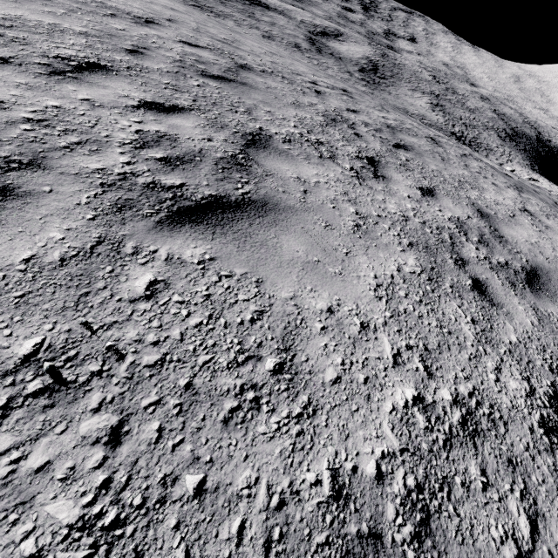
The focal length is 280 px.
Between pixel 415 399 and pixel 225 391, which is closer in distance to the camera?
pixel 225 391

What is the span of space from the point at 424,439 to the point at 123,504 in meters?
1.45

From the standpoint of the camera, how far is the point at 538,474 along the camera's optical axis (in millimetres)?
1625

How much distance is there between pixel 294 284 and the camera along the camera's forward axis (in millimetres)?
2016

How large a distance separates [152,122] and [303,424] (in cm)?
318

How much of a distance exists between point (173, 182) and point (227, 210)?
1.68 feet

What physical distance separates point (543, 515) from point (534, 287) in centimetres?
290

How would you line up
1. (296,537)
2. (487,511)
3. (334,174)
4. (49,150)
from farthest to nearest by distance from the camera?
(334,174)
(49,150)
(487,511)
(296,537)

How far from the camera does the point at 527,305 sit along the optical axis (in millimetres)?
3053

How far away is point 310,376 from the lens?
156 centimetres

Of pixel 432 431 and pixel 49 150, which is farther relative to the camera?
pixel 49 150

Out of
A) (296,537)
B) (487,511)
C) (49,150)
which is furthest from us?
(49,150)

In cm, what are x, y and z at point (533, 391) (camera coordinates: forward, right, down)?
(211, 193, 85)

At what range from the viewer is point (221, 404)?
130 cm

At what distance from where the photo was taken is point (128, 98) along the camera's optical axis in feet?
10.3

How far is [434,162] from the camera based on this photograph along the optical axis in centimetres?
647

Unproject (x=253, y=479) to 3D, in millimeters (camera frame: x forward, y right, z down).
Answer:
(1147, -106, 827)

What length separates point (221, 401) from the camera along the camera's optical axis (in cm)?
131

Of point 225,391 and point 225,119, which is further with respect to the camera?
point 225,119

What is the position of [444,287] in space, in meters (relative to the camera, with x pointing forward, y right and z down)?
(2.72, 1.61, 0.08)

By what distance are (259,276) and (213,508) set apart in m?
1.26

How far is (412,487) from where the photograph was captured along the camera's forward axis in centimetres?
134

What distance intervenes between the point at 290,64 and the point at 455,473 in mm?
11904
